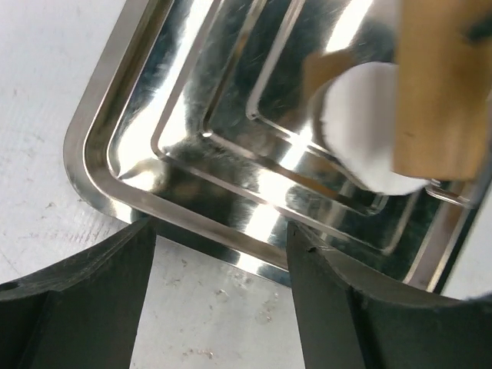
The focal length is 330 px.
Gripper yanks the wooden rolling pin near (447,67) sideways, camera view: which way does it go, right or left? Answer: left
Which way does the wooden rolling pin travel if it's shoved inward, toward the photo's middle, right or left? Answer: left
